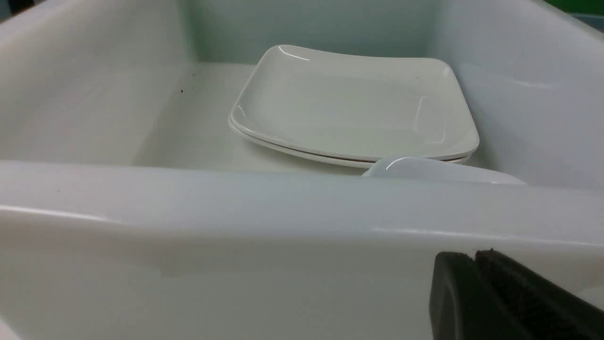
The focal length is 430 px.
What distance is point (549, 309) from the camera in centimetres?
8.6

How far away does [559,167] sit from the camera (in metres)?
0.33

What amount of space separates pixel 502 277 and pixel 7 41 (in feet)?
0.90

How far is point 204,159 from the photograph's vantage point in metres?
0.41

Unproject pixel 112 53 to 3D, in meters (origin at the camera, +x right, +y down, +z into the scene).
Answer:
(-0.161, -0.103, 0.361)

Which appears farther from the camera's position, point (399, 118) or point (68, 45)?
point (399, 118)

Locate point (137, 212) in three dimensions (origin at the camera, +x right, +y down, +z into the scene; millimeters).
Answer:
(-51, 12, 132)

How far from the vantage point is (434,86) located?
49.8cm

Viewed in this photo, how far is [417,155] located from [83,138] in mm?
281

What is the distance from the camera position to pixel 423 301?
0.15 metres

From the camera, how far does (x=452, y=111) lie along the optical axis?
452mm

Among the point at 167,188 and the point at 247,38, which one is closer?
the point at 167,188

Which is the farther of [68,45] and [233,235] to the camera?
[68,45]

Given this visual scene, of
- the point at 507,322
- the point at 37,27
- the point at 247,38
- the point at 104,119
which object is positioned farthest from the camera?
the point at 247,38

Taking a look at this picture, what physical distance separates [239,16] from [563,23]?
0.38 meters

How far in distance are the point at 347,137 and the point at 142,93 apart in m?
0.21

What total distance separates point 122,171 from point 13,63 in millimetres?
156

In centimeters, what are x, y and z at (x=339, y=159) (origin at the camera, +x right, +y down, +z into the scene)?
(3.2, -1.4, 38.2)

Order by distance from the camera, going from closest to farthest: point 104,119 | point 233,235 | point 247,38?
point 233,235, point 104,119, point 247,38

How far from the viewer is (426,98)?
48.2cm

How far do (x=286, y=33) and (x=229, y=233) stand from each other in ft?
1.61

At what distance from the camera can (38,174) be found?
5.59 inches

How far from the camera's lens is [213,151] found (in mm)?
422
